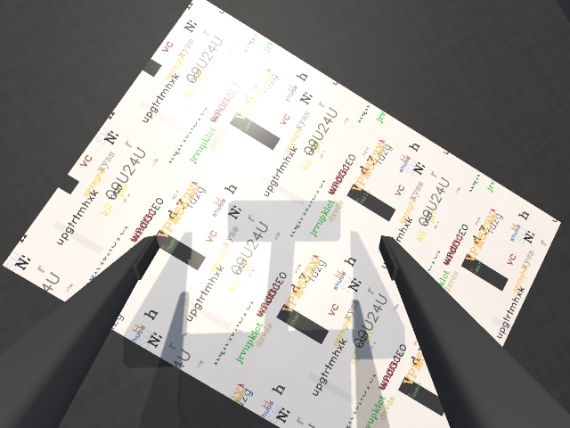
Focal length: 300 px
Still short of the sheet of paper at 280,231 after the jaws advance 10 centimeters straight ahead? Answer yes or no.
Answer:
No
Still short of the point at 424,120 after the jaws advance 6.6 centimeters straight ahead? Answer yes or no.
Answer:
Yes
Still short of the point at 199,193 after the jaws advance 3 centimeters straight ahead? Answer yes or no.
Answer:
Yes
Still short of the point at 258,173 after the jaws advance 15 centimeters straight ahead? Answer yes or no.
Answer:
No
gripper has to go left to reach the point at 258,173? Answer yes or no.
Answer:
Yes
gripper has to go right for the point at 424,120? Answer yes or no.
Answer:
Yes
